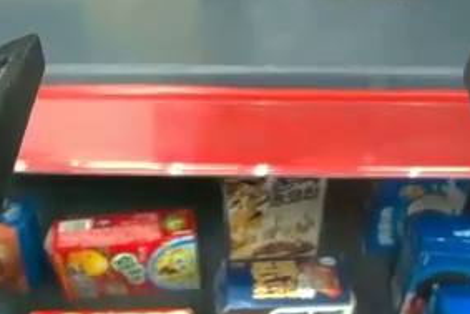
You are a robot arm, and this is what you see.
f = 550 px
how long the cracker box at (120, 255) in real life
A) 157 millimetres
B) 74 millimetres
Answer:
A
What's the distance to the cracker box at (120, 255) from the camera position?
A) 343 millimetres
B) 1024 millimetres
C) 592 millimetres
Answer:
C
